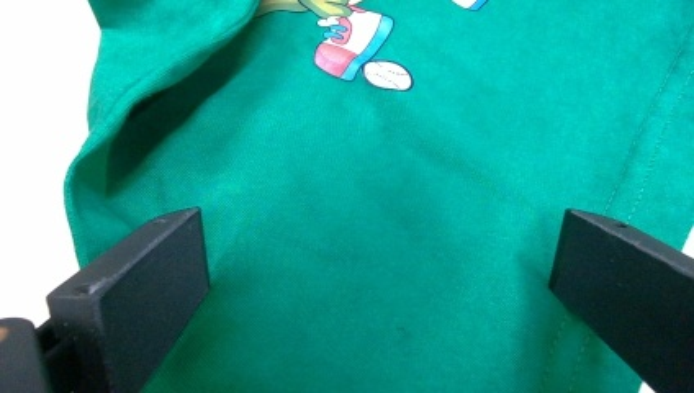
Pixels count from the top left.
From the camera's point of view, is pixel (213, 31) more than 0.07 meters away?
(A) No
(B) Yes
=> B
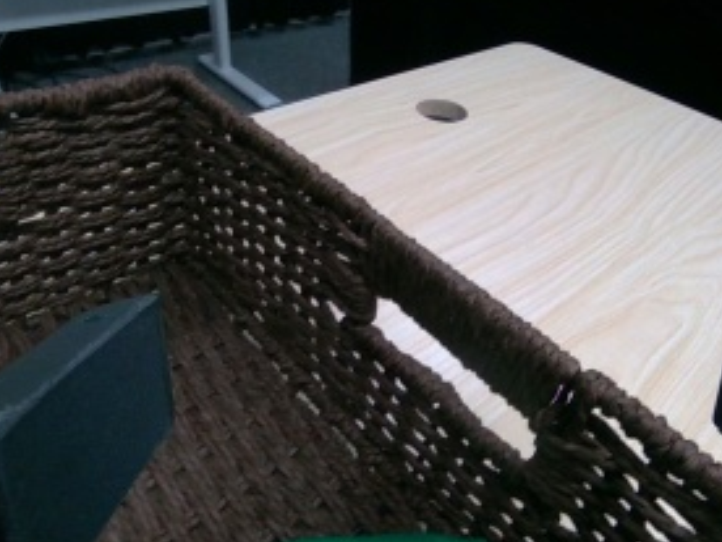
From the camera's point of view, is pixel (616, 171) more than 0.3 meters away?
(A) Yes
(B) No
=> A
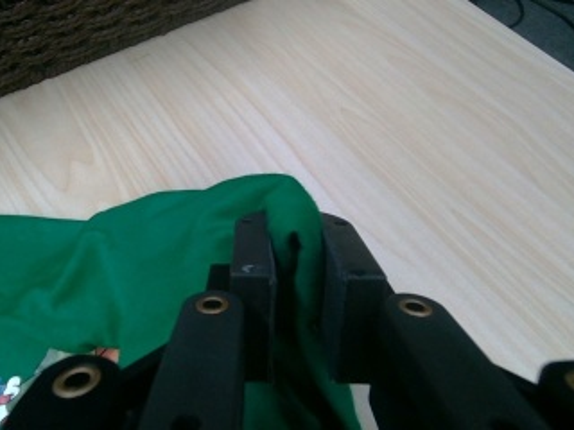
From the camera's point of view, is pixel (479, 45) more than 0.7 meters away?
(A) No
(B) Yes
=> A
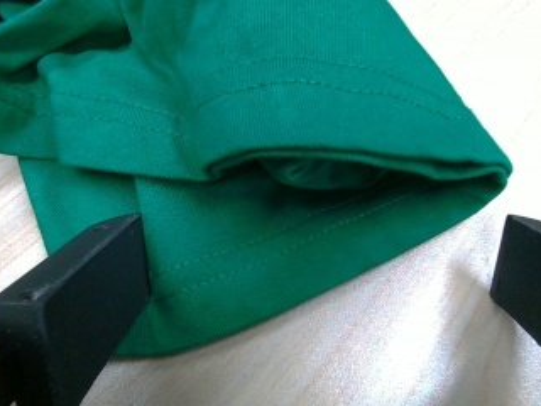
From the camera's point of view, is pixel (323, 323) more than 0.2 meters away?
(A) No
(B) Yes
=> A
